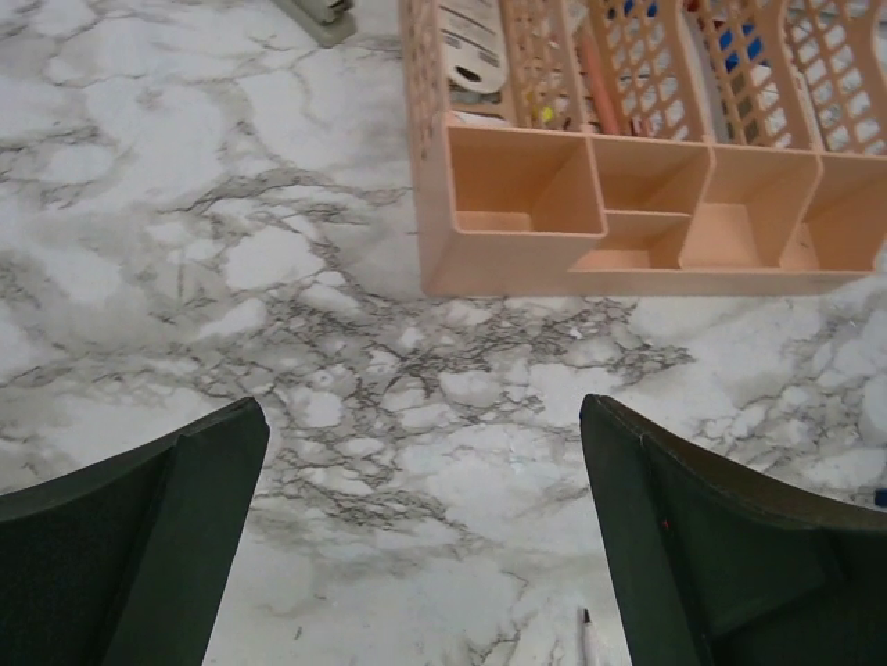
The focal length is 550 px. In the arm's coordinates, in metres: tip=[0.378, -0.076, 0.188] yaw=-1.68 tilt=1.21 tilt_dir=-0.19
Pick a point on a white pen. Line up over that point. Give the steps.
White pen: pixel (589, 634)
Going straight down, the gripper lands at: (368, 470)
Gap right in the picture ≈ 0.131 m
Gap up in the picture ≈ -0.091 m
Picture right, in the arm's axes = (cos(yaw), sin(yaw)) = (cos(-1.68), sin(-1.68)) = (-0.109, -0.994)
Picture up, in the arm's axes = (-sin(yaw), cos(yaw)) = (0.994, -0.109)
Move = gap right * picture right + gap up * picture up = 0.131 * (-0.109, -0.994) + (-0.091) * (0.994, -0.109) = (-0.105, -0.120) m
Goal = tip + move = (0.378, -0.076) + (-0.105, -0.120) = (0.273, -0.196) m
Length of the move = sqrt((-0.105)^2 + (-0.120)^2) = 0.159 m
Lined up before the move (within 0.02 m)? 0.159 >= 0.02, so no
